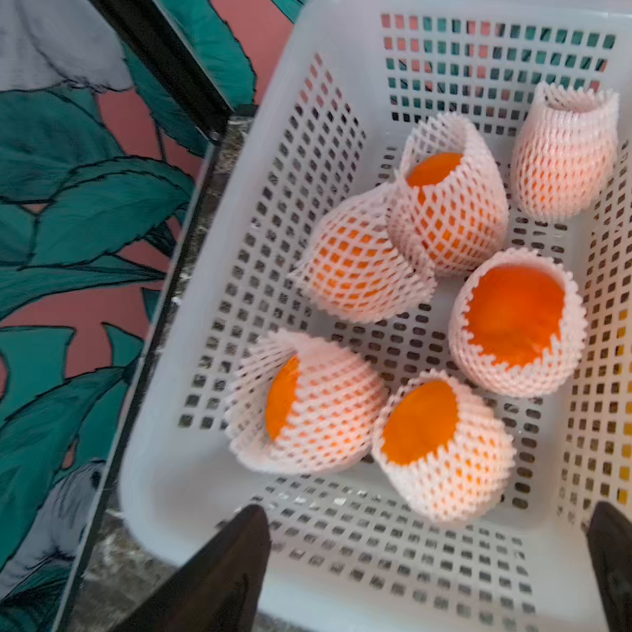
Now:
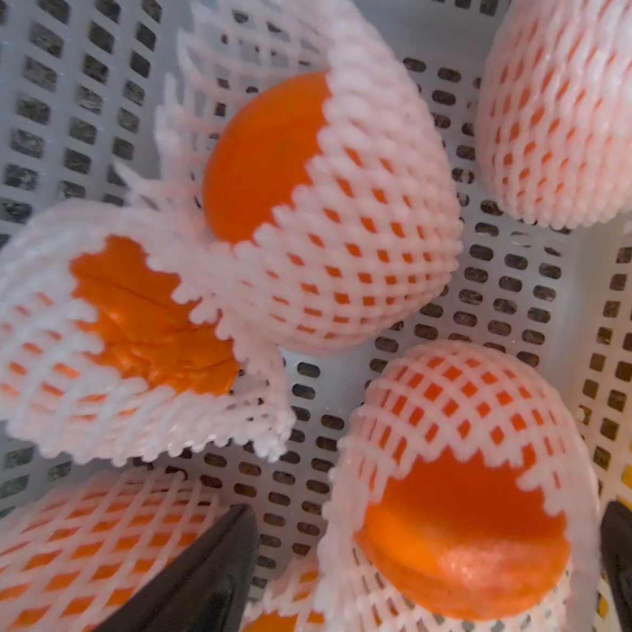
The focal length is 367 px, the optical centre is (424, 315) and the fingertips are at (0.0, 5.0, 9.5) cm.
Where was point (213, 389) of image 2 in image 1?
[408, 258]
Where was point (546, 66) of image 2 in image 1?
[536, 139]
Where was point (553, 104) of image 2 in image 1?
[540, 152]
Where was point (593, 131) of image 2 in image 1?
[557, 159]
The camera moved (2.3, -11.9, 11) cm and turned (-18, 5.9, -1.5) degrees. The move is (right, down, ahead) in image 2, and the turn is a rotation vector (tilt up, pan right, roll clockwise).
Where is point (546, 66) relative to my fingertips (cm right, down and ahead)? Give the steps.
Match in image 1: (536, 139)
Lens distortion: small, but non-square pixels can throw off triangulation
Depth by eye ≈ 9.1 cm
Right of the camera ≈ 3.1 cm
Down from the camera ≈ -5.8 cm
From the fingertips = (right, down, depth) - fingertips = (3.1, -5.8, 9.1) - (0.0, 5.0, 9.5) = (3.1, -10.8, -0.4) cm
Is that point where the fingertips would close? no
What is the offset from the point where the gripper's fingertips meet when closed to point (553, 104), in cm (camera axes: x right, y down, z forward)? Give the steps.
Match in image 1: (540, 152)
Lens distortion: small, but non-square pixels can throw off triangulation
Depth by eye ≈ 9.3 cm
Right of the camera ≈ 3.3 cm
Down from the camera ≈ -5.0 cm
From the fingertips = (right, down, depth) - fingertips = (3.3, -5.0, 9.3) - (0.0, 5.0, 9.5) = (3.3, -10.0, -0.2) cm
Is that point where the fingertips would close? no
